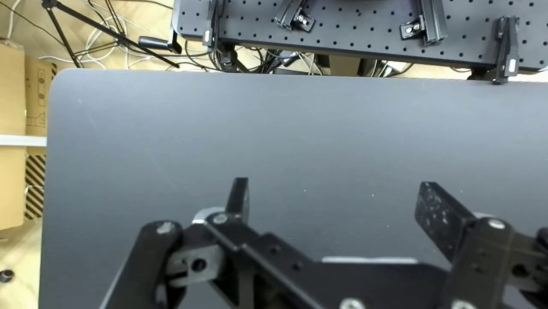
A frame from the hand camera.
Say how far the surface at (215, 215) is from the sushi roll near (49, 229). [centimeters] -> not in the image
What is the depth value of the surface at (183, 209), in centimeters? -> 63.0 cm
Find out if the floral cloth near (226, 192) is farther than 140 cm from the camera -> floral cloth not found
Where in the image can you see the black perforated mounting board? -> (364, 29)
